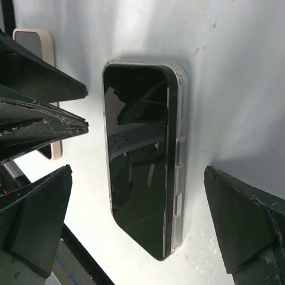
Distance from the claw tips to the phone @ 138,172 is estimated at 24 mm.
